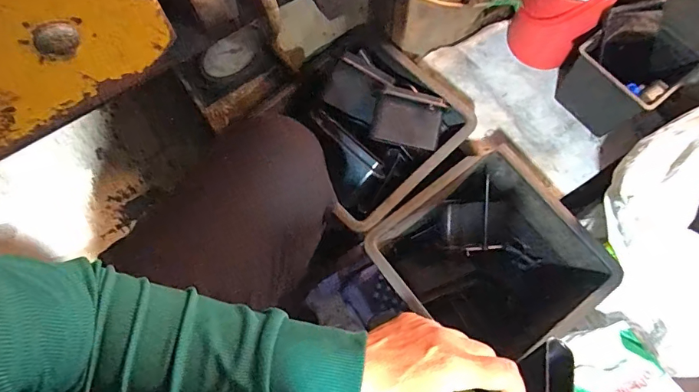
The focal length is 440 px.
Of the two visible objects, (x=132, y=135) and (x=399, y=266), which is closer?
(x=399, y=266)

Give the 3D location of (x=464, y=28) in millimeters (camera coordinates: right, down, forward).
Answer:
(206, -300, 785)

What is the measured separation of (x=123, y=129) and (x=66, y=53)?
52.9 centimetres

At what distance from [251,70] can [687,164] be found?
0.593 m

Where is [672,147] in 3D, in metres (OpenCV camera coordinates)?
(0.413, -0.062, 0.560)

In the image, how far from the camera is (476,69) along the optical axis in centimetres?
77.0

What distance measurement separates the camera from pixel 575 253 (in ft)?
2.116

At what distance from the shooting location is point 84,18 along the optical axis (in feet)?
1.016

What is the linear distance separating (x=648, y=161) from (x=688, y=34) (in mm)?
202

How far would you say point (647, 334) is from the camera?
0.773 meters

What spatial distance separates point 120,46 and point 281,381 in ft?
0.931

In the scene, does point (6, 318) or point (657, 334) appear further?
point (657, 334)

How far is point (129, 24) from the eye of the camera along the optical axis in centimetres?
33.5

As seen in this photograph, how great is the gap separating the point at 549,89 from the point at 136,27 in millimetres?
637

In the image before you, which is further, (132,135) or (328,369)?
(132,135)

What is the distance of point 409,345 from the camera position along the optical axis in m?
0.326

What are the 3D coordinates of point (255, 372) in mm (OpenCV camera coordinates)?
(-67, 127, 314)

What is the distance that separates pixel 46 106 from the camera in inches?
13.77

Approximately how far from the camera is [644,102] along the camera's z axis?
602mm

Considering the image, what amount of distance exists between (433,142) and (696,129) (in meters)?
0.327

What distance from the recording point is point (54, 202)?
817 mm

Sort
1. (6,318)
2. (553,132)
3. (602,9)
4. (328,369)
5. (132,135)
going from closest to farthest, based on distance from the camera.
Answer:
(6,318), (328,369), (602,9), (553,132), (132,135)

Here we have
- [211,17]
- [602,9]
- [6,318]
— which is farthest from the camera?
[602,9]
